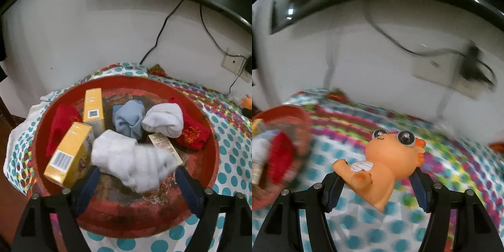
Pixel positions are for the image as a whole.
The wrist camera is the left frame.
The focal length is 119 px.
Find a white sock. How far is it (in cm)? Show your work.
Pixel: (131, 158)
Edges: (120, 180), (141, 144)
Size in the image = sqrt((141 - 120)^2 + (180 - 144)^2) = 42 px
Actual size ≈ 4.9 cm
Depth = focal length * actual size / size in the image = 119 * 4.9 / 42 = 13.9 cm
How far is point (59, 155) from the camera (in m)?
0.12
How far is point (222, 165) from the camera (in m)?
0.19
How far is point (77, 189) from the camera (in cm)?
7.1
